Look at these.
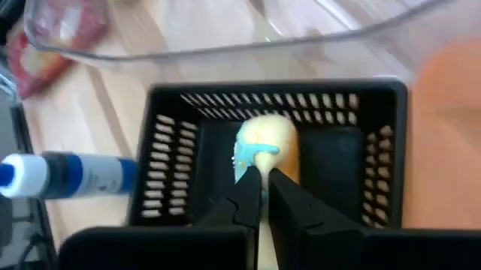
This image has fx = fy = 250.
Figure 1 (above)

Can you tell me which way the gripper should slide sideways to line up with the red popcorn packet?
left
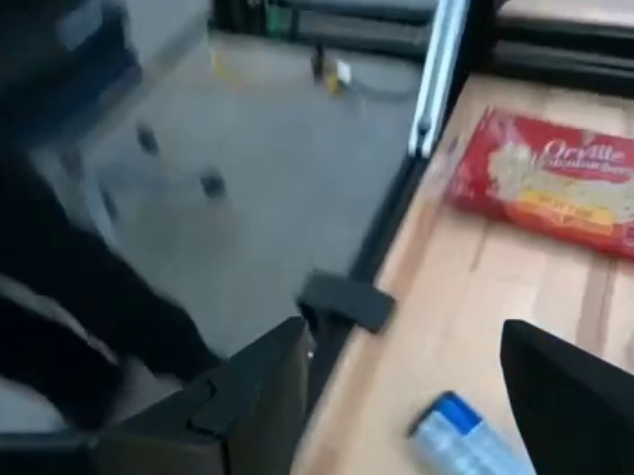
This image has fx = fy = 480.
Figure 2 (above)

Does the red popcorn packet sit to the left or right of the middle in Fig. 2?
right
